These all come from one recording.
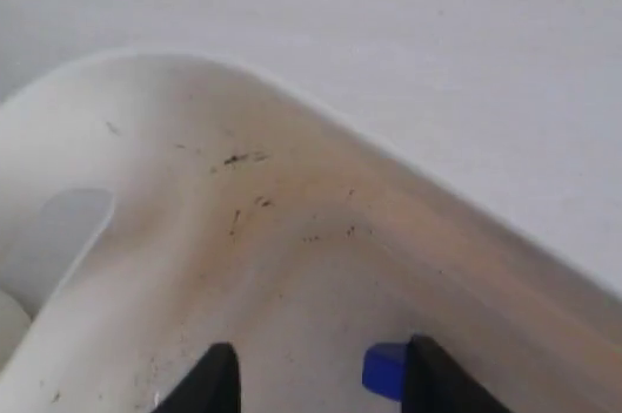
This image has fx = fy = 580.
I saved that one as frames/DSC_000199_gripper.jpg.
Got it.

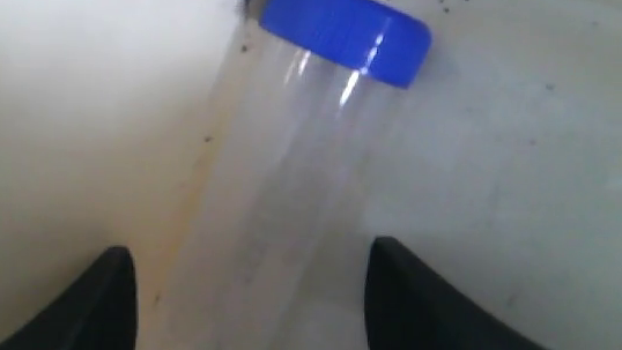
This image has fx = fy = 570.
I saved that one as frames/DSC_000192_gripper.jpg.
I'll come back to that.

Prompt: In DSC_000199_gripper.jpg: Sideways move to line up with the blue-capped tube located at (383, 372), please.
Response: 25 mm right

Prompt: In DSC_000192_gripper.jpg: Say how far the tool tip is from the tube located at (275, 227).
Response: about 17 mm

